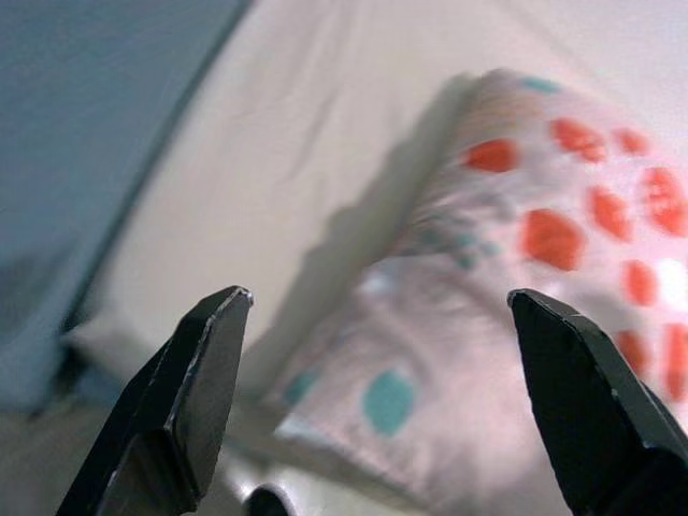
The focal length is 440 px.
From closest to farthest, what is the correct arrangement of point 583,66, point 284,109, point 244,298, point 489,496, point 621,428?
1. point 621,428
2. point 244,298
3. point 489,496
4. point 284,109
5. point 583,66

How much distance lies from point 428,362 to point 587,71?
0.876 metres

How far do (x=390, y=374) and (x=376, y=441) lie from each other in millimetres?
50

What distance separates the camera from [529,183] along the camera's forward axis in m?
0.462

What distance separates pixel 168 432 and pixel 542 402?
7.6 centimetres

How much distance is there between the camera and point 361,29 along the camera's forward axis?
59.4 cm

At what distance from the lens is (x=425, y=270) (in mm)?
396

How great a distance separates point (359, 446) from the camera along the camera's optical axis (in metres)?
0.331

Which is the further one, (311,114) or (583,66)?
(583,66)

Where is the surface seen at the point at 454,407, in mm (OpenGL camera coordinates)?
(83, -115, -328)

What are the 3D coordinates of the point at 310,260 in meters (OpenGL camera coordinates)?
(-0.032, -0.004, -0.406)

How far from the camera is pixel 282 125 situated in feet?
1.490

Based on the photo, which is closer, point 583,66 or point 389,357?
point 389,357

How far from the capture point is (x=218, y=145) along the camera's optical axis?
0.466m

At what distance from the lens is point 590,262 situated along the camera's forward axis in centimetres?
41.4

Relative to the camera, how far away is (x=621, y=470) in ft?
0.227

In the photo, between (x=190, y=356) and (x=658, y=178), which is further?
(x=658, y=178)

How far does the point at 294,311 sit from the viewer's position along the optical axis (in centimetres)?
38.5

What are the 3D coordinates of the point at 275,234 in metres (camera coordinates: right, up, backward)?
(-0.066, 0.020, -0.419)

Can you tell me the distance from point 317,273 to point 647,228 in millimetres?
360

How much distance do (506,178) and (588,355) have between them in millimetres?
423

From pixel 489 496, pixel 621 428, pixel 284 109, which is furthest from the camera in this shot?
pixel 284 109

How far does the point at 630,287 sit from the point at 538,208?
4.51 inches
